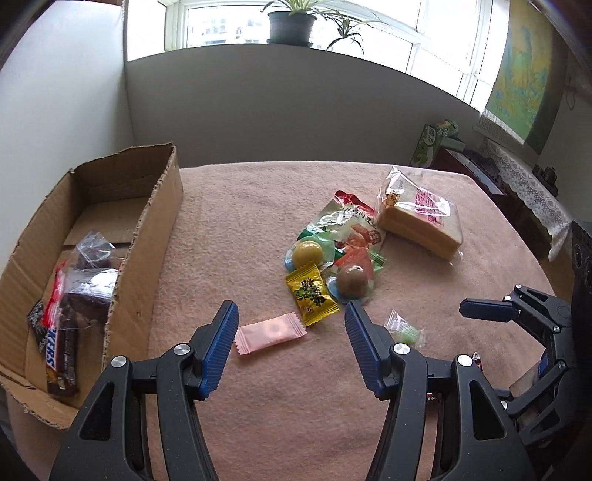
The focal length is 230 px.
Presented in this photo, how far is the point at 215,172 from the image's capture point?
0.893 feet

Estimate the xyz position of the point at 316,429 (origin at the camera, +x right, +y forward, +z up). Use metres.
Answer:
(0.015, 0.106, -0.113)

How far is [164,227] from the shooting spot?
17.0cm

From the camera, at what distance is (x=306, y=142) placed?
72.9 centimetres

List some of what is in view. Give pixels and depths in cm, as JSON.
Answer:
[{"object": "pink-cloth table", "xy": [258, 229], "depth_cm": 21.6}, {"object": "pink candy wrapper", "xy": [272, 333], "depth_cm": 14.5}]

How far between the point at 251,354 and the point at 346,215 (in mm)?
159

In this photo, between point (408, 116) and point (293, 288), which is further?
point (408, 116)

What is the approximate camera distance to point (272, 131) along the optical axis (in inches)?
26.33

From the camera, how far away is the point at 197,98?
1.707ft

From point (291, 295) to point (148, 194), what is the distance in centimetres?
20.1

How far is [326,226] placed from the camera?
22.1 cm

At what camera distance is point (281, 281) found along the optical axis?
18.2 cm

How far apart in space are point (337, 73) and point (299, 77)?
126 mm

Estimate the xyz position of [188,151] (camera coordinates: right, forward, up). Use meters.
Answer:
(-0.335, 0.635, 0.305)

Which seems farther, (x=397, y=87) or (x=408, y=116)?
(x=408, y=116)

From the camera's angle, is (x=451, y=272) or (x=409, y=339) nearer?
(x=409, y=339)

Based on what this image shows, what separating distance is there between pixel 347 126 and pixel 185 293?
769 millimetres

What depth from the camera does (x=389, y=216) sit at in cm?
21.4
